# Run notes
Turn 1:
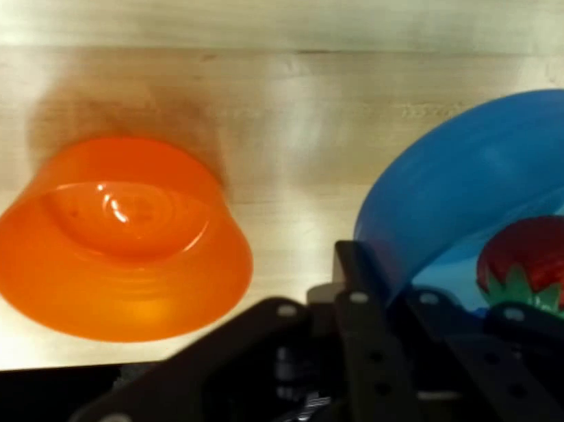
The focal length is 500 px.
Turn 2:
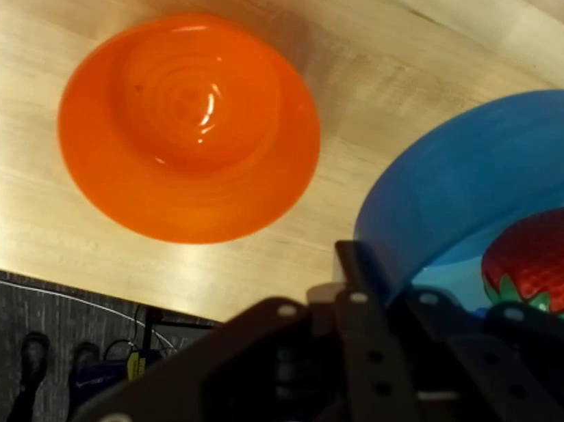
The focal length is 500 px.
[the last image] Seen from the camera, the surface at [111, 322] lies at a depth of 2082 millimetres.
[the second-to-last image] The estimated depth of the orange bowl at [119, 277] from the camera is 292 millimetres.
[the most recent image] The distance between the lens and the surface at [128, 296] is 366 millimetres.
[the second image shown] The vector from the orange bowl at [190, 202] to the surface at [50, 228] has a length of 101 millimetres.
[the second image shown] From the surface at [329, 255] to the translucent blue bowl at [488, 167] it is 235 millimetres.
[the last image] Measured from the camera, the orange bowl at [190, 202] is 290 millimetres away.
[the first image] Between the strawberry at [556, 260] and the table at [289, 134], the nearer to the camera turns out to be the strawberry.
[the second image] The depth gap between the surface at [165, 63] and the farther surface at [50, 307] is 1732 millimetres.
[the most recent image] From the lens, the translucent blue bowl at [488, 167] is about 126 millimetres away.
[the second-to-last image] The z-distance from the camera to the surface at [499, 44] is 230 millimetres.
